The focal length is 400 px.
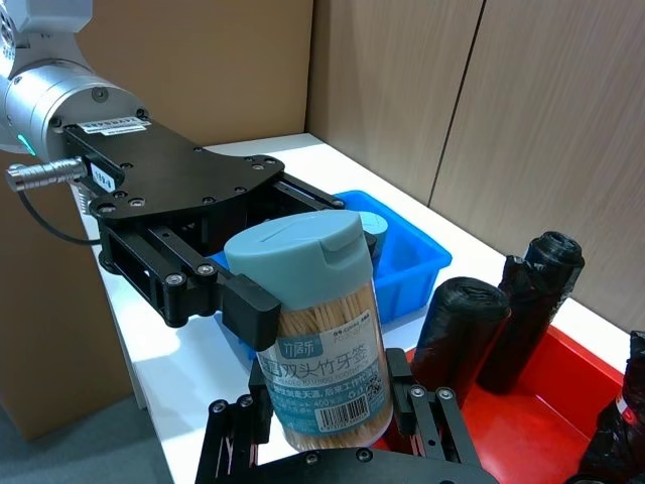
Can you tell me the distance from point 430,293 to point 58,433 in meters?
0.971

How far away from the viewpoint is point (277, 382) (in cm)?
13.1

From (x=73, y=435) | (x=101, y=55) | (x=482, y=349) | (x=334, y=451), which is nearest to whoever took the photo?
(x=334, y=451)

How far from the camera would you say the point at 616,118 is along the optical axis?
0.428m

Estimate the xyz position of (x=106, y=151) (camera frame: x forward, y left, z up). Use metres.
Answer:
(0.173, 0.094, 0.040)

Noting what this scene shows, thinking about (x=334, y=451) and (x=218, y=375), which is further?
(x=218, y=375)

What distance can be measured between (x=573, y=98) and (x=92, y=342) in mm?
981

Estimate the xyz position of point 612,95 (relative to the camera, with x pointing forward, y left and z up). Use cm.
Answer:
(42.5, -31.6, 15.9)

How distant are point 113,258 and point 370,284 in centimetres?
9.3

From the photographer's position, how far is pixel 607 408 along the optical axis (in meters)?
0.290

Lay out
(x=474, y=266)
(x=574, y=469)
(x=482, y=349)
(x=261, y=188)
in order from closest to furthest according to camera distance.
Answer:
(x=261, y=188), (x=482, y=349), (x=574, y=469), (x=474, y=266)

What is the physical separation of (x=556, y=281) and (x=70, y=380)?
994 mm

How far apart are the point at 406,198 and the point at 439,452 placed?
61.0 centimetres

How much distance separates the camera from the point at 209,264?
5.15 inches

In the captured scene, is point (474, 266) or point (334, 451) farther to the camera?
point (474, 266)

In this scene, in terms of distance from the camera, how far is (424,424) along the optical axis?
127 millimetres

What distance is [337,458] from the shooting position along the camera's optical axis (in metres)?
0.111

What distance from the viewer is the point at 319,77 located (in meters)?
0.833

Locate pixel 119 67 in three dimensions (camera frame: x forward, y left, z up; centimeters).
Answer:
(64.2, 32.8, 28.7)

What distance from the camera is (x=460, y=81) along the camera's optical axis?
571mm

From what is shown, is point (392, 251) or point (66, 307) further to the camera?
point (66, 307)

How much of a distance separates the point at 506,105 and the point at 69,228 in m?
0.744

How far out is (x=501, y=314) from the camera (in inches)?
9.04
